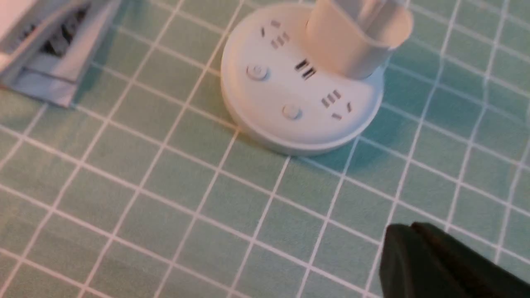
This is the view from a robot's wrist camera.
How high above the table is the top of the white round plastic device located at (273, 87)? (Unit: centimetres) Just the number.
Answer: 3.2
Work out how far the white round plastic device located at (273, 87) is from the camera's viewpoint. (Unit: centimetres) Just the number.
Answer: 29.3
